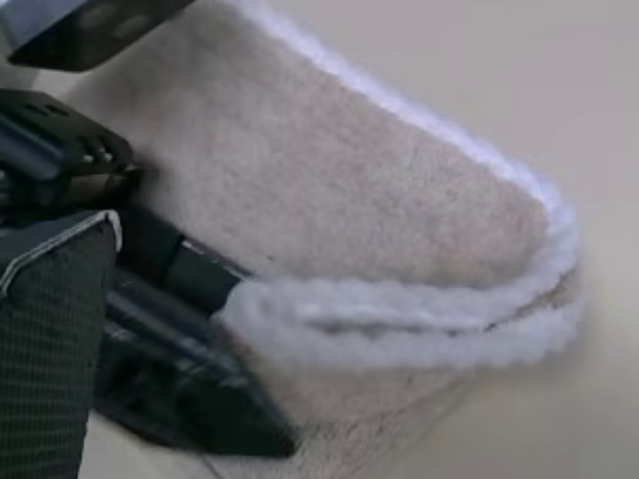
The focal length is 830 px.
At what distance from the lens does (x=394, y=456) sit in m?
0.212

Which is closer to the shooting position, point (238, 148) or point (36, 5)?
point (36, 5)

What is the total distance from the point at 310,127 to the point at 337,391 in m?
0.082

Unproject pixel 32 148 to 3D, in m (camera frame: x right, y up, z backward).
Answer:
(-0.060, 0.019, -0.174)

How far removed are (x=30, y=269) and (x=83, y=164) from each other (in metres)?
0.108

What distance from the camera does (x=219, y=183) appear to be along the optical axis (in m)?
0.245

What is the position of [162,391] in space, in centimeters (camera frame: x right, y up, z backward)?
(-3.3, -3.2, -17.9)

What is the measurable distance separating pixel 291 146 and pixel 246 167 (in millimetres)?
15

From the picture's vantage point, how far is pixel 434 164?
0.824 ft

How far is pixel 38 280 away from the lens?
0.079 m

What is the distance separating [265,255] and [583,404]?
0.096m

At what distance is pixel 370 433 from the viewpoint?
0.214m

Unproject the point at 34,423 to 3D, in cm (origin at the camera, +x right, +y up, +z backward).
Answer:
(-2.6, -1.7, -7.8)

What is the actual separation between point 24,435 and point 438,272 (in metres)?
0.173

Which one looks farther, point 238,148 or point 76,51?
point 238,148

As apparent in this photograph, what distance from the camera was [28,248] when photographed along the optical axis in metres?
0.081

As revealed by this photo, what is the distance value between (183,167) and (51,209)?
0.072m

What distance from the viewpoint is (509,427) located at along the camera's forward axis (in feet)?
0.714

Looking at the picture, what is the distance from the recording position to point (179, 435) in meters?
0.182

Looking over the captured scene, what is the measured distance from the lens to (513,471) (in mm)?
210
